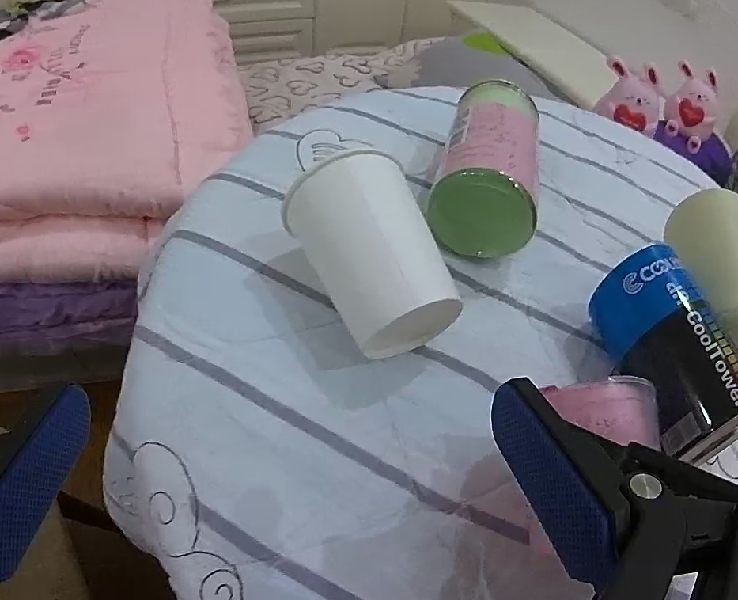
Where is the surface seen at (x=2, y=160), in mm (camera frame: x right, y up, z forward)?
(-521, 191, 534)

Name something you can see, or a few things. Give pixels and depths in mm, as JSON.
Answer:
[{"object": "white paper cup", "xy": [370, 248], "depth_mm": 217}, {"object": "round striped cloth", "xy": [299, 434], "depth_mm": 211}]

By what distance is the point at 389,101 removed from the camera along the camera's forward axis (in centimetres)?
41.1

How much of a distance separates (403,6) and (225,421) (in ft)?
6.602

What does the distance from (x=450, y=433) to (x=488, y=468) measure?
0.025 metres

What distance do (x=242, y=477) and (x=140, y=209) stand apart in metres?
0.532

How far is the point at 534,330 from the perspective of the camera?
0.269 metres

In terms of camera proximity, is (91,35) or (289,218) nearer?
(289,218)

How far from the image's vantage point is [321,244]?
228mm

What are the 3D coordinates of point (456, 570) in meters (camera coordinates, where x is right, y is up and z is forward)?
(0.040, -0.112, 0.178)

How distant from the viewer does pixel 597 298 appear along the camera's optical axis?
0.252m

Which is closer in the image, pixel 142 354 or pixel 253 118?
pixel 142 354

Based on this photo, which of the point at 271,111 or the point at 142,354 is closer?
the point at 142,354

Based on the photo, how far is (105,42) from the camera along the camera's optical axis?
2.646 ft

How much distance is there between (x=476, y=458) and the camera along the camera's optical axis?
8.46 inches

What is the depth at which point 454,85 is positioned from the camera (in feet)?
3.730

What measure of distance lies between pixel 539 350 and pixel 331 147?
0.210 m

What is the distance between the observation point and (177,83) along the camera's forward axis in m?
0.777
